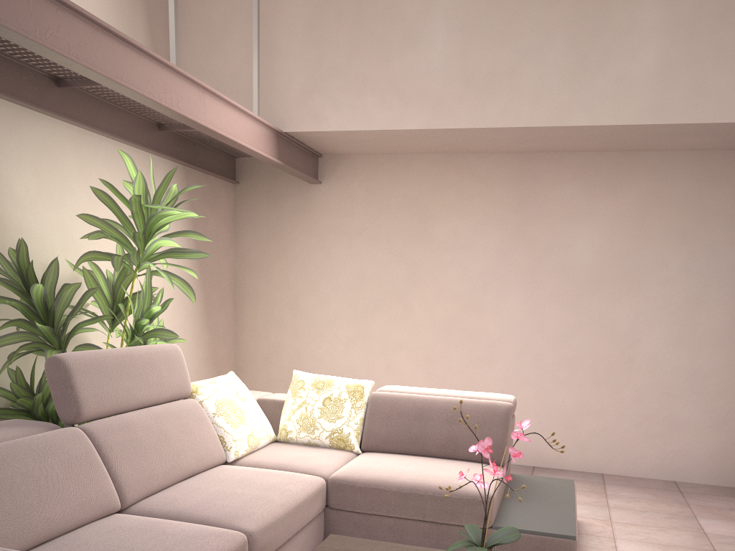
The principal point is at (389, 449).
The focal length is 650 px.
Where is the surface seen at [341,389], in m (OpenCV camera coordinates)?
(-0.27, -0.33, 3.60)

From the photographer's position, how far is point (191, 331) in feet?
15.6

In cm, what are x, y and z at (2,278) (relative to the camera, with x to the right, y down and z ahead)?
(-177, -78, 297)

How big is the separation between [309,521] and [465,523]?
0.70 m

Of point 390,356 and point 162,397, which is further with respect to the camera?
point 390,356

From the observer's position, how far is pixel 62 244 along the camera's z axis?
349 centimetres

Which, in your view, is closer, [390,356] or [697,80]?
[697,80]

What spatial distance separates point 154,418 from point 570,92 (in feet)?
9.87

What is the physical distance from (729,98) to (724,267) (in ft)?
3.68

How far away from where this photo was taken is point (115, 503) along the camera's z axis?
7.81 ft

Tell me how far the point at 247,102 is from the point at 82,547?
136 inches

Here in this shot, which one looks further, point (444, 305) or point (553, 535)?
point (444, 305)

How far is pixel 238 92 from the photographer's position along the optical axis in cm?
429

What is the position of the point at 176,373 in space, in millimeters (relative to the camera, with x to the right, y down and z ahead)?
(-985, -350, 3005)

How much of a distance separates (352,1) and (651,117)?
6.38ft

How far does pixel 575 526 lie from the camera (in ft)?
9.67

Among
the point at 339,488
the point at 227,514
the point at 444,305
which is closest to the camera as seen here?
the point at 227,514

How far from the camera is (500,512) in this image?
3093 mm

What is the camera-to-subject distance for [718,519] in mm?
3887

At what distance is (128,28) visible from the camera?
3.95 m

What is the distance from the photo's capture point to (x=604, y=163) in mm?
4425

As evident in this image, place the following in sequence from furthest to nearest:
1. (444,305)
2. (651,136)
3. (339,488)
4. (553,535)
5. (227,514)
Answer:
(444,305) → (651,136) → (339,488) → (553,535) → (227,514)

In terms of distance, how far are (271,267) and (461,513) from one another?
314 cm
